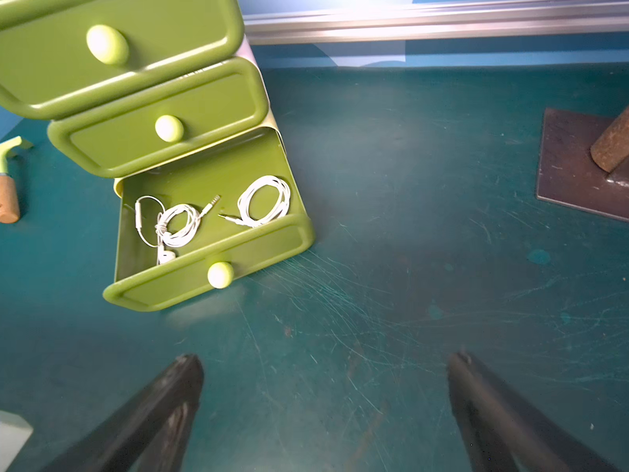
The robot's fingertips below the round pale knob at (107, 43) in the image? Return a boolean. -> True.
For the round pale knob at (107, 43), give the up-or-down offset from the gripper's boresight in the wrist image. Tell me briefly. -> Roughly 111 mm up.
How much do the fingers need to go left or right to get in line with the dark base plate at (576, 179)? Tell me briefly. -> Roughly 295 mm right.
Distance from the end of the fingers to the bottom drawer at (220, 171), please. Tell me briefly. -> 332 mm from the fingertips.
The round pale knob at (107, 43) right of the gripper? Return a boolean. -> False
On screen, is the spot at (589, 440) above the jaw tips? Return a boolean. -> False.
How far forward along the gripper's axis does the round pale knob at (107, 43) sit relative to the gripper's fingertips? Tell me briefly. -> Something like 158 mm.
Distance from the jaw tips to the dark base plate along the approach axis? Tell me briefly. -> Around 232 mm forward.
